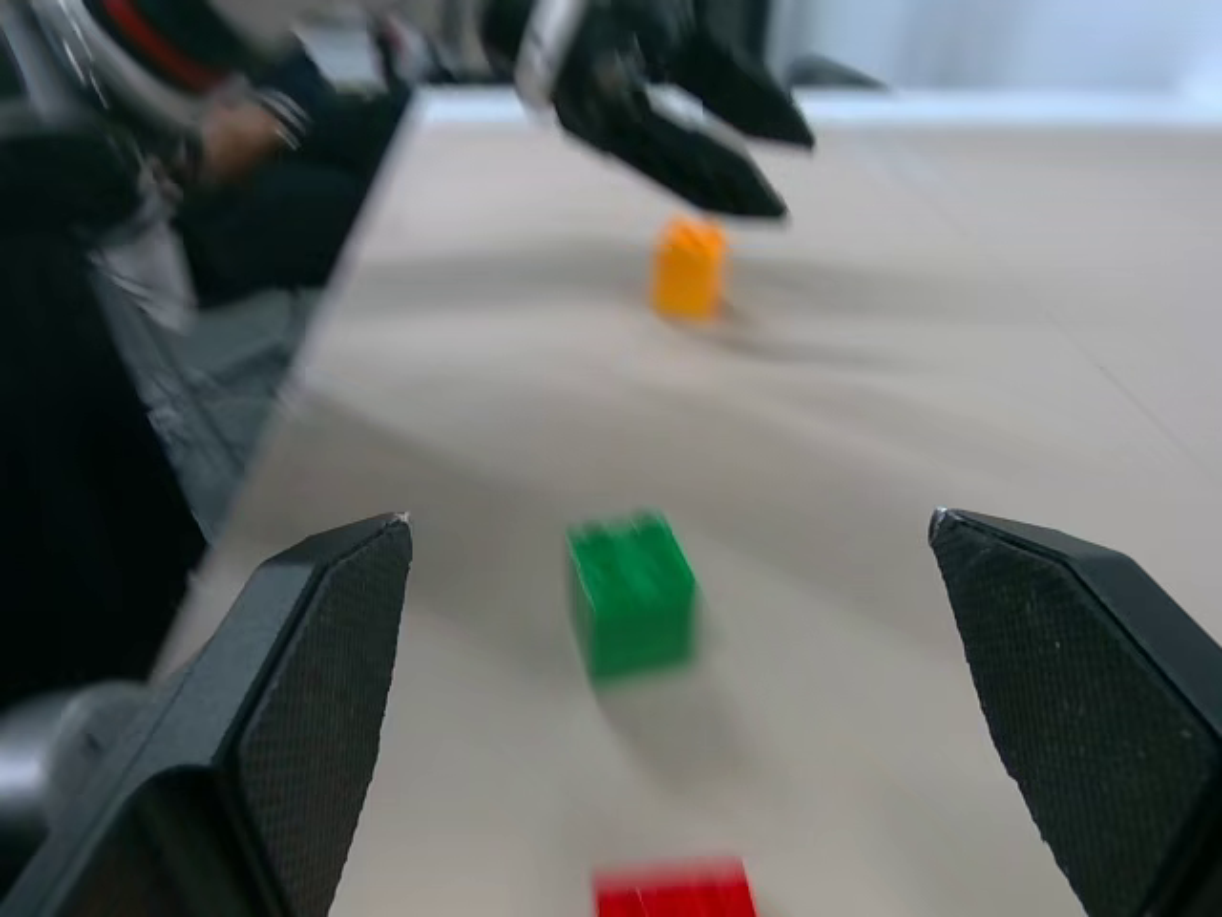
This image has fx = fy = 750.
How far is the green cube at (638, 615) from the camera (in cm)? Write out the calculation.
Physical size ≈ 4.6 cm
Endpoints: (616, 520), (652, 671)
Size in pixels = √((652 - 616)² + (671 - 520)²) = 155 px
Depth = focal length × physical size / size in pixels = 750 × 4.6 / 155 = 22.3 cm
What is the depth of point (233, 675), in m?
0.06
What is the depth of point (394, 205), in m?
0.51
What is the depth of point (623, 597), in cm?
20.7
